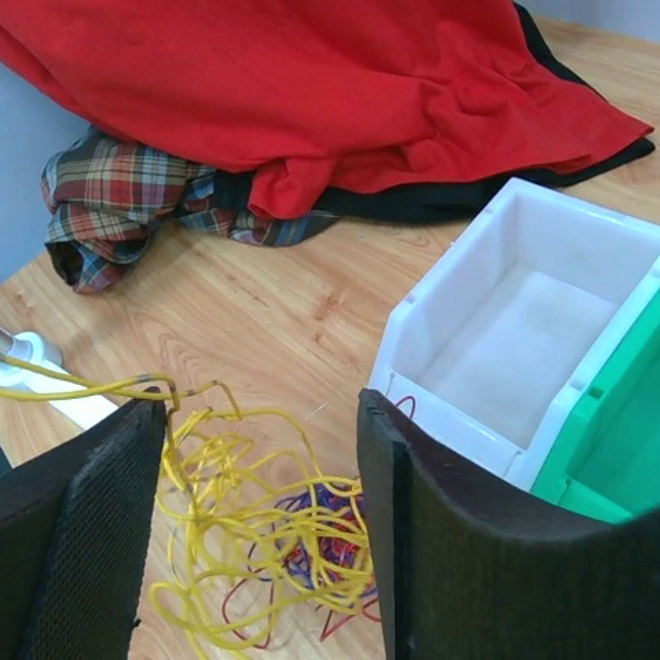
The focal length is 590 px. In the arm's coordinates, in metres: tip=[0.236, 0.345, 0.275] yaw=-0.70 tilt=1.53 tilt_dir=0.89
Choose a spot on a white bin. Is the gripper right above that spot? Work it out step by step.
White bin: pixel (508, 326)
Going straight down, the gripper lands at: (395, 622)
Offset right in the image ≈ 0.104 m
Offset up in the image ≈ 0.193 m
Image right, in the arm's axes = (cos(yaw), sin(yaw)) = (cos(-0.70), sin(-0.70)) = (0.765, -0.644)
Image up, in the arm's axes = (-sin(yaw), cos(yaw)) = (0.644, 0.765)
Move = offset right · image right + offset up · image up = 0.104 · (0.765, -0.644) + 0.193 · (0.644, 0.765) = (0.204, 0.081) m
New position = tip + move = (0.236, 0.345) + (0.204, 0.081) = (0.440, 0.426) m
Length of the move = √(0.204² + 0.081²) = 0.219 m
Lined up (within 0.02 m)? 0.219 ≥ 0.02, so no
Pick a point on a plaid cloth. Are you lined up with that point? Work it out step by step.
Plaid cloth: pixel (118, 189)
Going straight down, the gripper lands at: (395, 622)
Offset right in the image ≈ -0.197 m
Offset up in the image ≈ 0.343 m
Image right, in the arm's axes = (cos(yaw), sin(yaw)) = (cos(-0.70), sin(-0.70)) = (0.765, -0.644)
Image up, in the arm's axes = (-sin(yaw), cos(yaw)) = (0.644, 0.765)
Move = offset right · image right + offset up · image up = -0.197 · (0.765, -0.644) + 0.343 · (0.644, 0.765) = (0.070, 0.389) m
New position = tip + move = (0.236, 0.345) + (0.070, 0.389) = (0.306, 0.734) m
Length of the move = √(0.070² + 0.389²) = 0.395 m
Lined up (within 0.02 m)? 0.395 ≥ 0.02, so no
